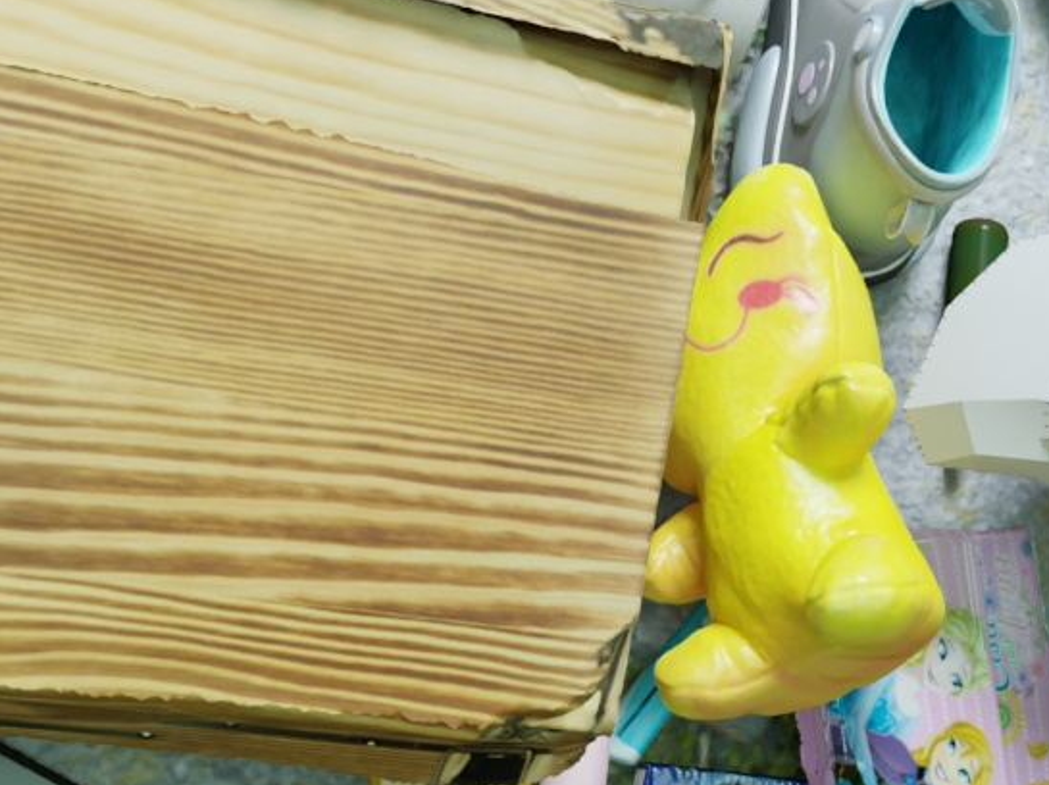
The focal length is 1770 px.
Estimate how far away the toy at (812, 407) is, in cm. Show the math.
Edge pixels: (738, 183), (854, 691)
Physical span ≈ 19.0 cm
Span in pixels = √((854 − 738)² + (691 − 183)²) = 521 px
Depth = focal length × physical span ÷ span in pixels = 1770 × 19.0 ÷ 521 = 64.5 cm
